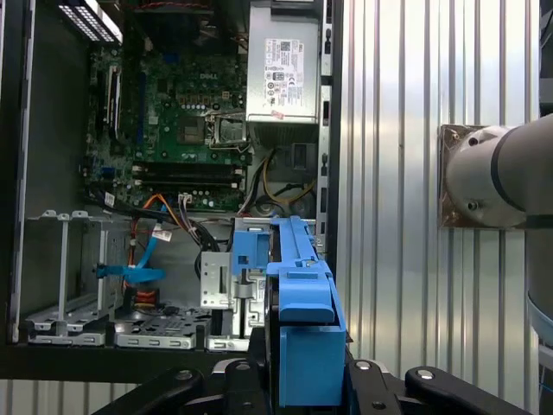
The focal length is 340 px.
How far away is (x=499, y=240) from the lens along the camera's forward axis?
530 mm

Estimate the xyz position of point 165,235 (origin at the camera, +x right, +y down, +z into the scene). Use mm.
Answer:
(-148, 33, 465)

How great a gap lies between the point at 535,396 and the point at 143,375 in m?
0.576

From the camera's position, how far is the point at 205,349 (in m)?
0.355

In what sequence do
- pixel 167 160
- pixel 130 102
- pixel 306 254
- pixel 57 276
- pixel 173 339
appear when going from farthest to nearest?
1. pixel 167 160
2. pixel 130 102
3. pixel 57 276
4. pixel 173 339
5. pixel 306 254

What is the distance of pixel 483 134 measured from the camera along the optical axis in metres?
0.491

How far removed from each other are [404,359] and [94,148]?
0.572m

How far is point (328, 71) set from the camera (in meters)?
0.364

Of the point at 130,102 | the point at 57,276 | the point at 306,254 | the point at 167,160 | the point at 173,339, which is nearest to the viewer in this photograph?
the point at 306,254

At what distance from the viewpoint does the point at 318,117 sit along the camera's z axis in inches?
14.58

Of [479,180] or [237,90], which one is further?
[237,90]

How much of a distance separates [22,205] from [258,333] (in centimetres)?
34.2

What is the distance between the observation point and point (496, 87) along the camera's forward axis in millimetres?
536

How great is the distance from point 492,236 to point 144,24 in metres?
0.572

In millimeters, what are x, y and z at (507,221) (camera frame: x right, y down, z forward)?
(334, 15, 486)

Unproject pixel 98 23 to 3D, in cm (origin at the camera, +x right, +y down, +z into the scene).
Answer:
(-23.9, -25.4, 45.9)

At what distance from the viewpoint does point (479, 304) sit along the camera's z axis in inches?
20.76

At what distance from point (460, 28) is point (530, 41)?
114 millimetres

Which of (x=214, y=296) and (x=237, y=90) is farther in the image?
(x=237, y=90)

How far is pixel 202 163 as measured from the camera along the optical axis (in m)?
0.505

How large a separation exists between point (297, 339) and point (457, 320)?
0.519 meters

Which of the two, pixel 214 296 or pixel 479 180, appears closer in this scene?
pixel 214 296

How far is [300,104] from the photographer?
1.221 feet
